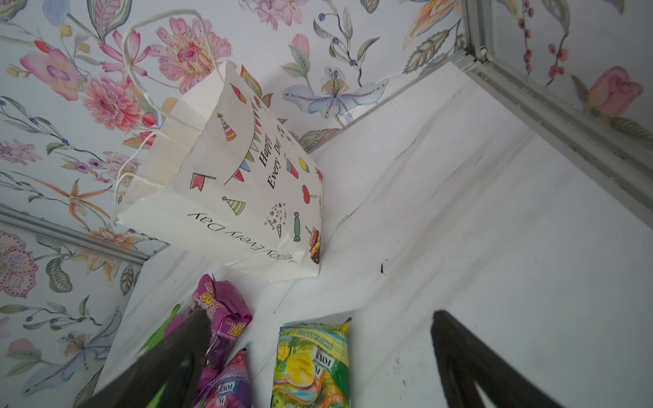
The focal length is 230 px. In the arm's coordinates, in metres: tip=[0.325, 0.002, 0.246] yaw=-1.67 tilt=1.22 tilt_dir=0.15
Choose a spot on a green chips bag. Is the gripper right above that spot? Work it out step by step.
Green chips bag: pixel (311, 367)
Going straight down, the gripper lands at: (438, 368)
Gap right in the picture ≈ -0.142 m
Gap up in the picture ≈ 0.002 m
Picture right, in the arm's axes = (cos(yaw), sin(yaw)) = (cos(-1.67), sin(-1.67)) = (-0.099, -0.995)
Picture up, in the arm's axes = (-sin(yaw), cos(yaw)) = (0.995, -0.099)
Move = gap right × picture right + gap up × picture up = -0.142 × (-0.099, -0.995) + 0.002 × (0.995, -0.099) = (0.016, 0.141) m
New position = tip + move = (0.325, 0.002) + (0.016, 0.141) = (0.341, 0.143) m
Distance to move = √(0.016² + 0.141²) = 0.142 m
Lined up (within 0.02 m)? 0.142 ≥ 0.02, so no
